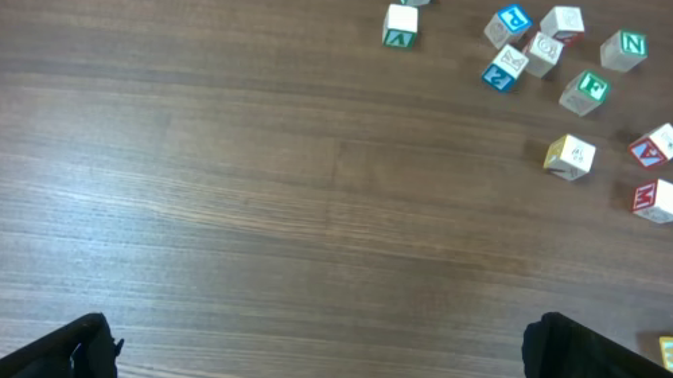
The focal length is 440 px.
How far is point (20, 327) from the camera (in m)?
0.348
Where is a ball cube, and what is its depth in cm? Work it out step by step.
Position in the image: (509, 24)
Edge pixels: (495, 14), (519, 38)
Apparent size = sqrt((519 - 495)^2 + (38 - 14)^2) = 34 px
Real size ≈ 3.6 cm
Distance = focal length * real size / apparent size = 440 * 3.6 / 34 = 46.6 cm
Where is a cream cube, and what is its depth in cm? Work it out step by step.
Position in the image: (570, 154)
Edge pixels: (560, 177), (579, 140)
Apparent size = sqrt((579 - 560)^2 + (177 - 140)^2) = 42 px
Real size ≈ 4.0 cm
Distance = focal length * real size / apparent size = 440 * 4.0 / 42 = 41.9 cm
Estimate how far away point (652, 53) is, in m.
0.502
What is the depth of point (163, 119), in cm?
41.7
